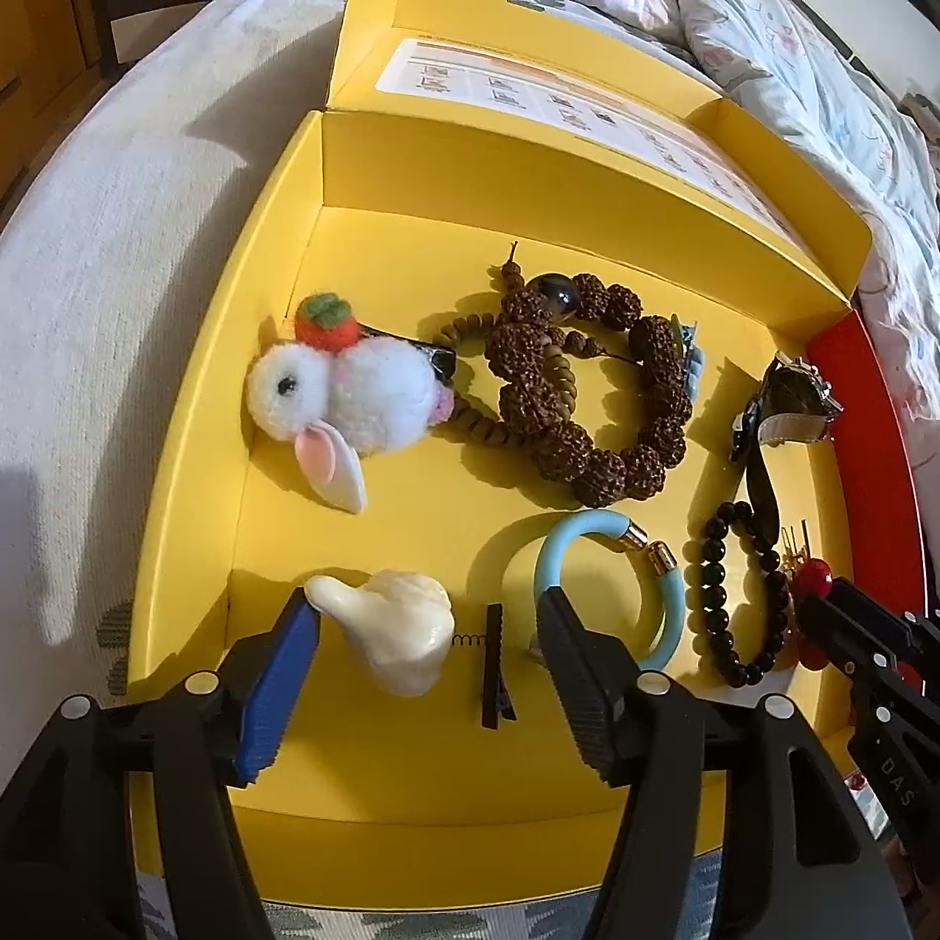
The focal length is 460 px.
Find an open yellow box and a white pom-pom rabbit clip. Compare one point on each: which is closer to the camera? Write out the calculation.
Open yellow box: pixel (182, 517), depth ≈ 9.4 cm
White pom-pom rabbit clip: pixel (337, 399), depth ≈ 12.4 cm
Compare the depths: 9.4 < 12.4
Closer to the camera: open yellow box
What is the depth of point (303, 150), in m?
0.130
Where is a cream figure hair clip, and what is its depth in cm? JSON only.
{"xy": [396, 628], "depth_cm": 10.4}
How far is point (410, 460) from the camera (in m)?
0.151
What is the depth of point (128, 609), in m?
0.119
